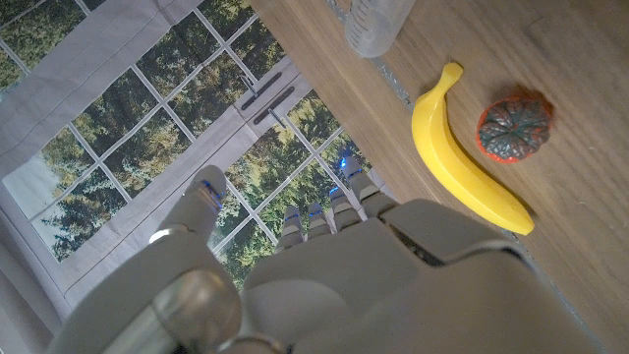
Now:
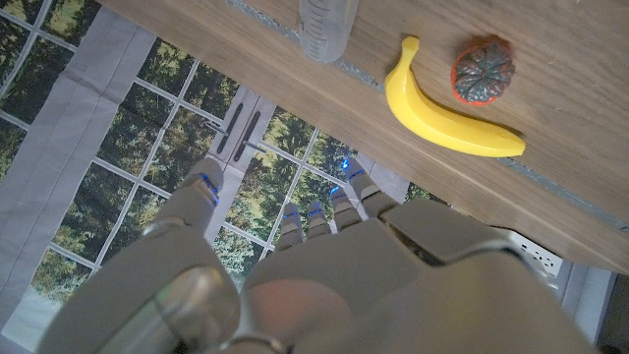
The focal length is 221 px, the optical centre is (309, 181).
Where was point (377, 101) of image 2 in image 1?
[404, 121]
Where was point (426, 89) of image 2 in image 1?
[453, 126]
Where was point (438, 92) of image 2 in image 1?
[464, 134]
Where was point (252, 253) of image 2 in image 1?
[237, 214]
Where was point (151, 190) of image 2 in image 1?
[171, 116]
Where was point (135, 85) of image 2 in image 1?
[192, 14]
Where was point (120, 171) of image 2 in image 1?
[150, 87]
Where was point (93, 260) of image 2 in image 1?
[99, 154]
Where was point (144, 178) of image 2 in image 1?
[169, 102]
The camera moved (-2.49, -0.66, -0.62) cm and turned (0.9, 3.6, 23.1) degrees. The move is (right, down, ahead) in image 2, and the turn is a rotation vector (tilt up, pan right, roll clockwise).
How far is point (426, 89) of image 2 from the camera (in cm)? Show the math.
In image 1: (453, 126)
Lens distortion: small, but non-square pixels can throw off triangulation
Depth ≈ 24.6 cm
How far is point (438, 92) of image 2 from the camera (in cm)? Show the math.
In image 1: (464, 134)
Lens distortion: small, but non-square pixels can throw off triangulation
Depth ≈ 24.1 cm
